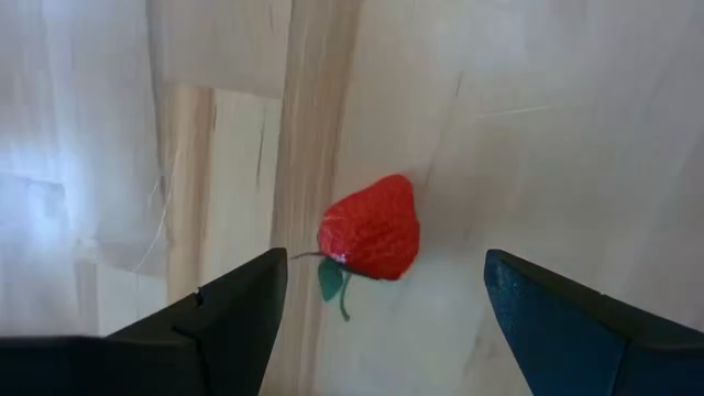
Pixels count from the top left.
[request] Distance of the point at (466, 48) from the lens?
Options: 2.8 inches | 4.4 inches
[reply] 4.4 inches
[request] Estimate the camera's range to the lone strawberry at (373, 230).
Options: 8.5 inches | 4.2 inches
[reply] 4.2 inches
[request] Which is at less depth: the point at (281, 75) or the point at (295, 259)?
Options: the point at (295, 259) | the point at (281, 75)
[reply] the point at (281, 75)
[request] Tell me the distance from the viewpoint to the point at (204, 79).
Options: 4.9 inches | 1.6 inches | 8.6 inches | 2.8 inches
[reply] 4.9 inches
